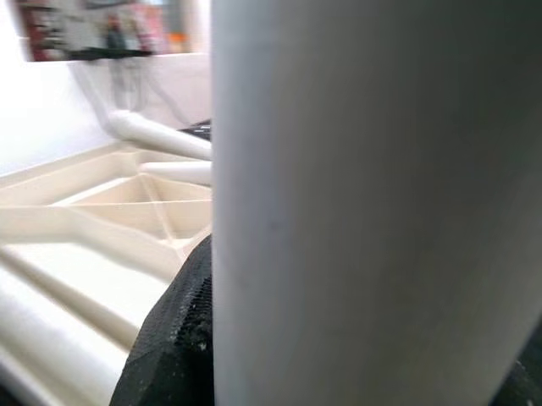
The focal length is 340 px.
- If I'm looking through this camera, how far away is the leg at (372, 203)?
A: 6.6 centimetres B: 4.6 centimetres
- B: 4.6 centimetres
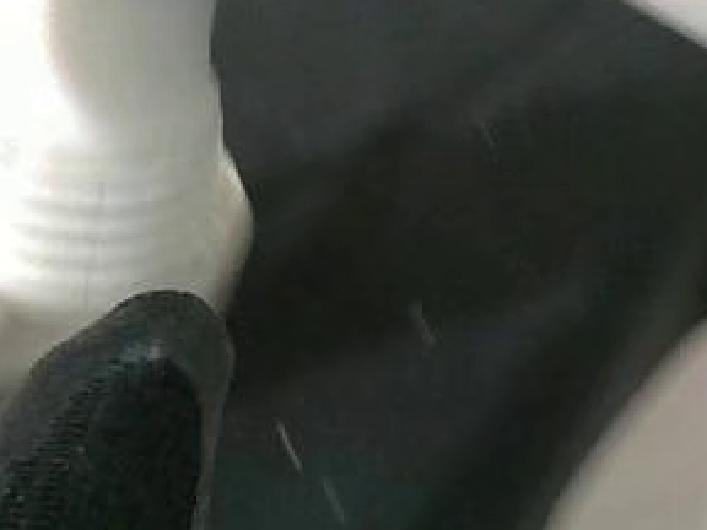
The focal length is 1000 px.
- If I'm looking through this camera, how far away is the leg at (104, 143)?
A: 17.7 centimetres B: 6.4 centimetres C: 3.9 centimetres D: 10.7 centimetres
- A: 17.7 centimetres
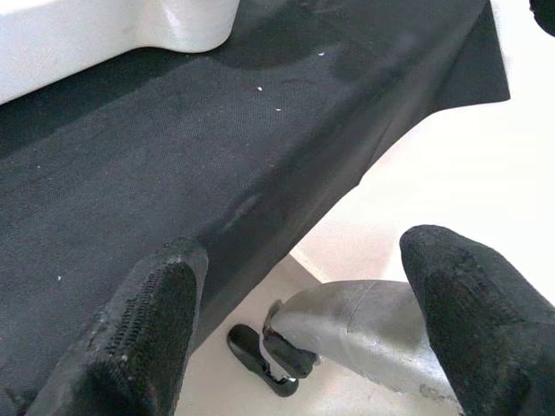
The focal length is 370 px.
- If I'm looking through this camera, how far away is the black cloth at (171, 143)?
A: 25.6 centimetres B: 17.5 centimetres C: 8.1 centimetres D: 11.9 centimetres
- B: 17.5 centimetres
